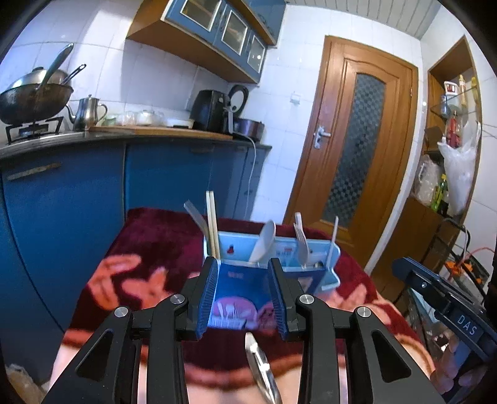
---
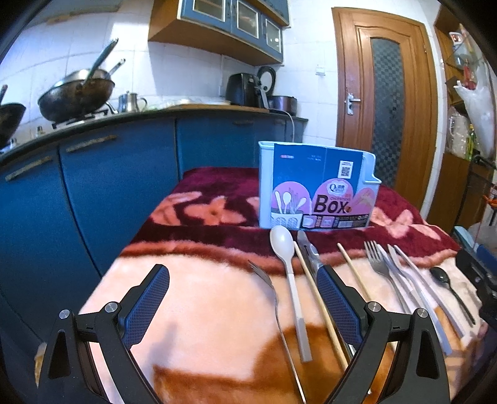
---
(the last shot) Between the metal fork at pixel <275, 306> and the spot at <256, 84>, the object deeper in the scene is the spot at <256, 84>.
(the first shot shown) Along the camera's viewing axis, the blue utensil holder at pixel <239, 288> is 7.4 in out.
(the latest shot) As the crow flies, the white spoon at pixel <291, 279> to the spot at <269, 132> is 40.2 in.
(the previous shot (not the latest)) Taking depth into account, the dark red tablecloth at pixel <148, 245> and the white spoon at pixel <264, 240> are 9.4 in apart.
